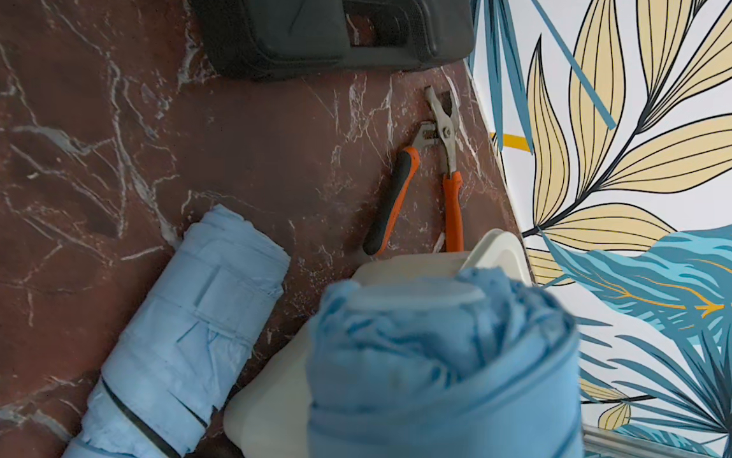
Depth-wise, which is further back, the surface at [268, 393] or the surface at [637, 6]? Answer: the surface at [637, 6]
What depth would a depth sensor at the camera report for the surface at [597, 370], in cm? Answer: approximately 73.5 cm
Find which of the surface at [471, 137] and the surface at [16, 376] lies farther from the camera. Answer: the surface at [471, 137]
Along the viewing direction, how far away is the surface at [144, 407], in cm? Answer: approximately 24.4 cm
